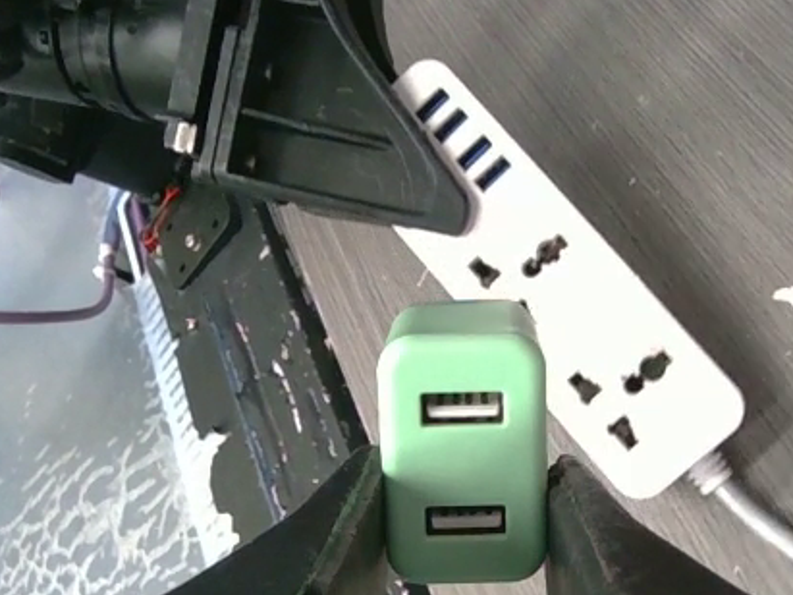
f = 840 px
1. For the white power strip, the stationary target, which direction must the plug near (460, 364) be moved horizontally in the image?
right
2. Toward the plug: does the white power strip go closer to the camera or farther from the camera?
closer
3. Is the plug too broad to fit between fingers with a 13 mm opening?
Yes
